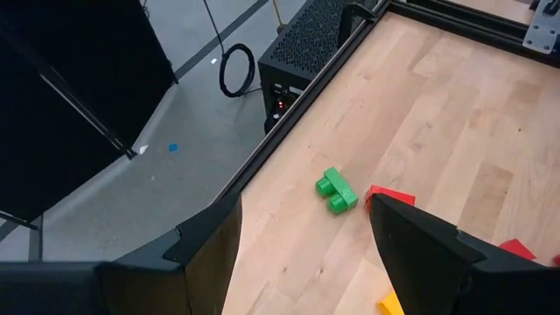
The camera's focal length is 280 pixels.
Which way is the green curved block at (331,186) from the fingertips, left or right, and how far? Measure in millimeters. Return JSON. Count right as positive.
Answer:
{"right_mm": 63}
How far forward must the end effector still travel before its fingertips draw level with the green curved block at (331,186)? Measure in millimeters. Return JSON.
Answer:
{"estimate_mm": 294}
